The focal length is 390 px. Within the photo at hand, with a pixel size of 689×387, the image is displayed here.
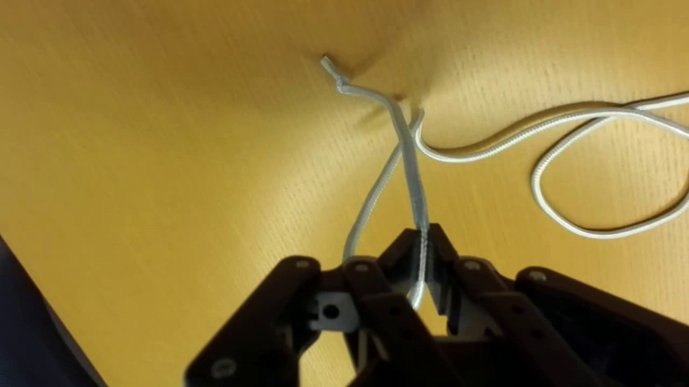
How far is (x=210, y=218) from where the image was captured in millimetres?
352

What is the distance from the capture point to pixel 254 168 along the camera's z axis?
1.077 ft

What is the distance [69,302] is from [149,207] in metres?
0.160

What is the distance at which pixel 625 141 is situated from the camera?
304 millimetres

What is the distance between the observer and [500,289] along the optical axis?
0.114 metres

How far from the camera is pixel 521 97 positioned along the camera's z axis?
0.294 m

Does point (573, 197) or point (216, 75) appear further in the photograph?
point (573, 197)

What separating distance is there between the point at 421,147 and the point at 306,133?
0.091m

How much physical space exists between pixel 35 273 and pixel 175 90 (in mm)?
254

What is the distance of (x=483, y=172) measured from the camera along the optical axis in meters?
0.321

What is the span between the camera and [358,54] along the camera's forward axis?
0.939 ft

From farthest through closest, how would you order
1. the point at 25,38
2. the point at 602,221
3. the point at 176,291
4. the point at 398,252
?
the point at 176,291 → the point at 602,221 → the point at 25,38 → the point at 398,252

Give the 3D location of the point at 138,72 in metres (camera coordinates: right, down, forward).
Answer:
(-0.158, -0.093, 0.299)

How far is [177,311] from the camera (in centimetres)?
40.4

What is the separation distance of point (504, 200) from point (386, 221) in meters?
0.099

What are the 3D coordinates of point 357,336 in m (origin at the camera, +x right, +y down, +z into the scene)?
(0.003, 0.042, 0.119)

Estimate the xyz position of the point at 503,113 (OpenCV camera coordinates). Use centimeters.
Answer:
(11.9, -6.3, 30.0)

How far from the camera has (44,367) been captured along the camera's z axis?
0.451 metres

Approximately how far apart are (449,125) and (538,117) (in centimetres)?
6.6

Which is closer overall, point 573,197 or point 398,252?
point 398,252

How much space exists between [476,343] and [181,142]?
292 mm

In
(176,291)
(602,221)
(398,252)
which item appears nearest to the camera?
(398,252)

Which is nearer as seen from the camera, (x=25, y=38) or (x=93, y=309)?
(x=25, y=38)
